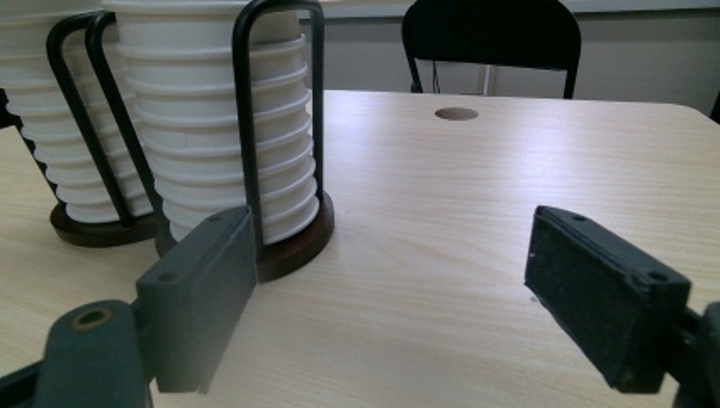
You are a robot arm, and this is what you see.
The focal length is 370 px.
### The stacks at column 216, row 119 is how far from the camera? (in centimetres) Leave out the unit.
15.9

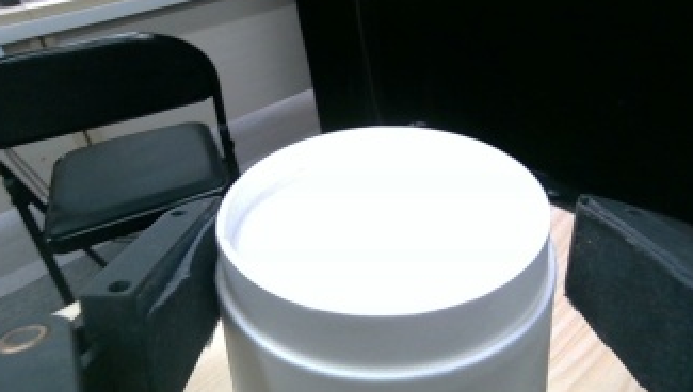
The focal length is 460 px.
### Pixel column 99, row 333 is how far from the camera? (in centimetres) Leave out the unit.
6.8

